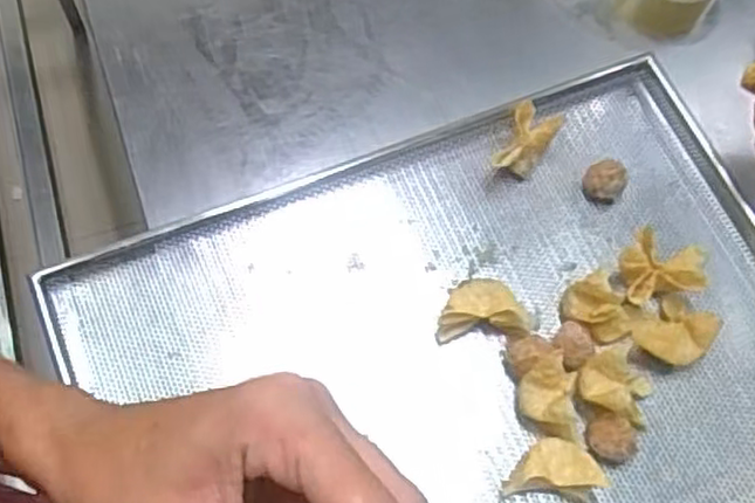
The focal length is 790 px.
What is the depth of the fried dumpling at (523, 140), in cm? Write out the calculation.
Opposite edges: (530, 100), (500, 173)
Actual size ≈ 7.2 cm
Size in pixels = √((530 − 500)² + (173 − 100)²) = 79 px
Distance from the camera = focal length × actual size ÷ size in pixels = 790 × 7.2 ÷ 79 = 72.0 cm
